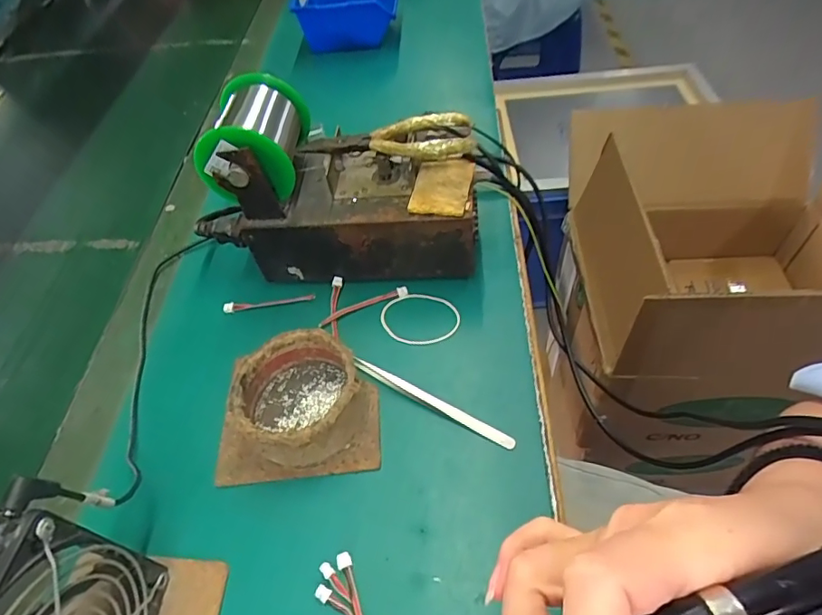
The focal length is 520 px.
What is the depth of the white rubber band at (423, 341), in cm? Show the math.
Edge pixels: (379, 319), (461, 319)
Actual size ≈ 6.5 cm
Apparent size = 461 - 379 = 82 px
Distance = focal length × actual size / apparent size = 520 × 6.5 / 82 = 41.2 cm
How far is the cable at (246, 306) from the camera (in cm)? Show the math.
Edge pixels: (222, 309), (314, 295)
Actual size ≈ 7.8 cm
Apparent size = √((314 - 222)² + (309 - 295)²) = 93 px
Distance = focal length × actual size / apparent size = 520 × 7.8 / 93 = 43.6 cm
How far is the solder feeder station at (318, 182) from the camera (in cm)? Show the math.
Edge pixels: (202, 135), (471, 275)
Actual size ≈ 24.6 cm
Apparent size = √((471 - 202)² + (275 - 135)²) = 303 px
Distance = focal length × actual size / apparent size = 520 × 24.6 / 303 = 42.2 cm
